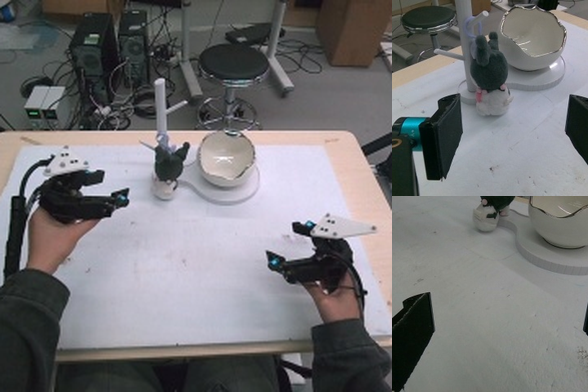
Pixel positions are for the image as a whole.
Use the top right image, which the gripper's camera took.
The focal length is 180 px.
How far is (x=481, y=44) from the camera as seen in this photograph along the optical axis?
21.9cm

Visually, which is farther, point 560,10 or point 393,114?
point 560,10

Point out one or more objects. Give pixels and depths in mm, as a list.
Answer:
- plush toy (489, 75): 249 mm
- glossy white bowl (532, 38): 385 mm
- smooth white plastic-looking stand (466, 45): 254 mm

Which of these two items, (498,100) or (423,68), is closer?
(498,100)

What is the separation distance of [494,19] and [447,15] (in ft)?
3.685

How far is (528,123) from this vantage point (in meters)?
0.290

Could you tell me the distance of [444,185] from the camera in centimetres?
22.7

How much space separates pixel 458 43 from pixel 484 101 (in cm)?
152.5

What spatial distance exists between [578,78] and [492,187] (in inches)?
10.98

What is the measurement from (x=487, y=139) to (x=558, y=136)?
0.363 ft

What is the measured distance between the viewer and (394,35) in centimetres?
182.7

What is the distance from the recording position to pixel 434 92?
1.122ft

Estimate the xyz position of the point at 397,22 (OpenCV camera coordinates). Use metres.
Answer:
(-1.034, -0.844, 2.012)

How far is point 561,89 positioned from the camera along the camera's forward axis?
0.344 m

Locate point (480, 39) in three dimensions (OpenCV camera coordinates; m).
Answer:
(-0.011, -0.071, 0.217)

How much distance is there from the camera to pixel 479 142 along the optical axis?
267mm

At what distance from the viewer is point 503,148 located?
0.853ft

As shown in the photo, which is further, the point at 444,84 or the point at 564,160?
the point at 444,84
